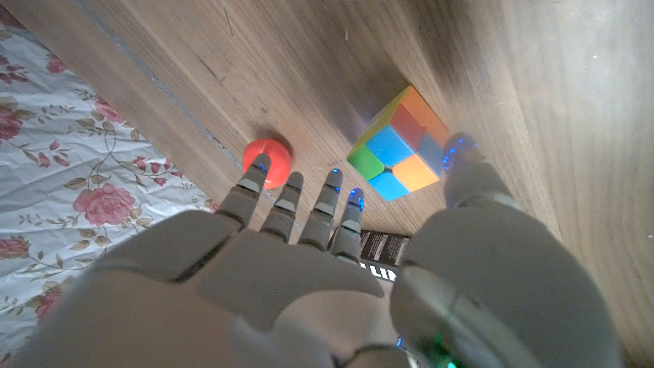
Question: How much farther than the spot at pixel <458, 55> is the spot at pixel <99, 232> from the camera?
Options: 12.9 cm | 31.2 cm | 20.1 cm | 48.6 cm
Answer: 31.2 cm

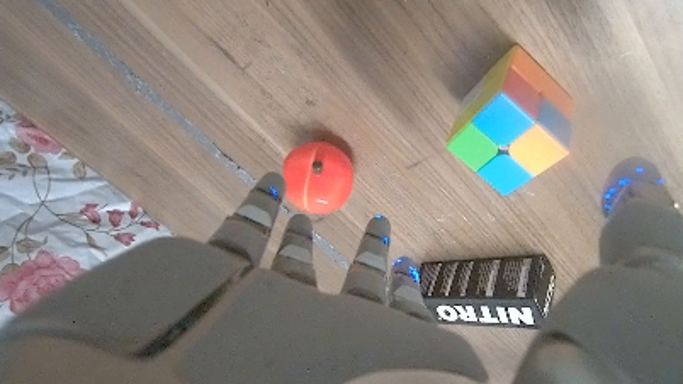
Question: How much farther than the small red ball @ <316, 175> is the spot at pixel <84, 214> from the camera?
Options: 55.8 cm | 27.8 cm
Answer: 27.8 cm

